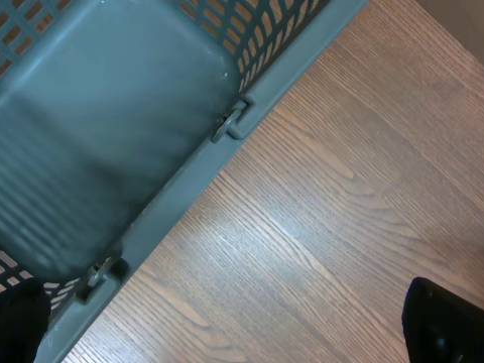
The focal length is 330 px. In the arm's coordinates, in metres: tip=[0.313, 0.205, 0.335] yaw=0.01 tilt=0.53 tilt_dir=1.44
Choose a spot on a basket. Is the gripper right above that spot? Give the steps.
Basket: at (88, 151)
Where the gripper would land: (186, 225)
Offset right in the image ≈ -0.131 m
Offset up in the image ≈ 0.096 m
Image right, in the arm's axes = (cos(yaw), sin(yaw)) = (cos(0.01), sin(0.01)) = (1.000, 0.010)
Image up, in the arm's axes = (-sin(yaw), cos(yaw)) = (-0.010, 1.000)
Move = offset right · image right + offset up · image up = -0.131 · (1.000, 0.010) + 0.096 · (-0.010, 1.000) = (-0.132, 0.095) m
Target = tip + move = (0.313, 0.205) + (-0.132, 0.095) = (0.181, 0.300) m
Length of the move = √((-0.132)² + 0.095²) = 0.163 m
Lined up (within 0.02 m)? 0.163 ≥ 0.02, so no
